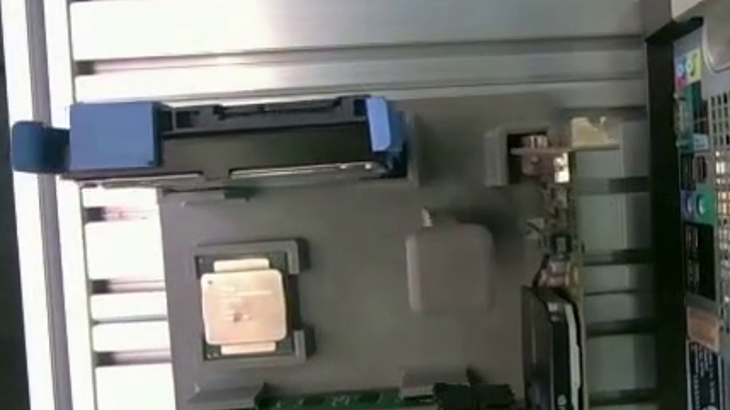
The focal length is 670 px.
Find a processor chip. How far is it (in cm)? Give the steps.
Location: (245, 310)
Edge pixels: (241, 259), (246, 352)
Apparent span = √((246 − 241)² + (352 − 259)²) = 93 px
Real span ≈ 4.9 cm
Depth = focal length × real span / apparent span = 670 × 4.9 / 93 = 35.3 cm
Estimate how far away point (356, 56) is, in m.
0.367
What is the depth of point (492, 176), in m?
0.347
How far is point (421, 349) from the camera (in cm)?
36.5
